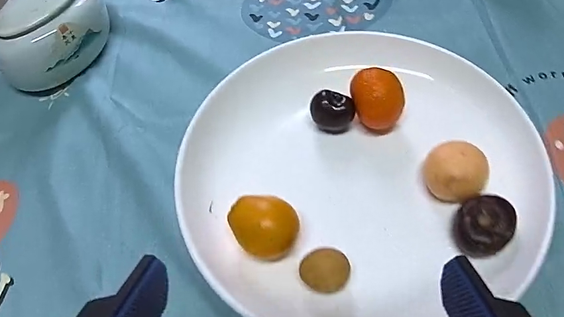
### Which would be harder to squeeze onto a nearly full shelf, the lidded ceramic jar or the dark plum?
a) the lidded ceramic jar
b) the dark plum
a)

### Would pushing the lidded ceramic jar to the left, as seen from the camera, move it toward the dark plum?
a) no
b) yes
a)

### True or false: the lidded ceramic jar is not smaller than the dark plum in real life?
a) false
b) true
b)

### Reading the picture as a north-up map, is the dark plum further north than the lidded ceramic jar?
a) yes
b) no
b)

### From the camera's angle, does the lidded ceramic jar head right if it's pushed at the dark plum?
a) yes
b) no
a)

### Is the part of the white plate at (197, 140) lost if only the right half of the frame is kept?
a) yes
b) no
a)

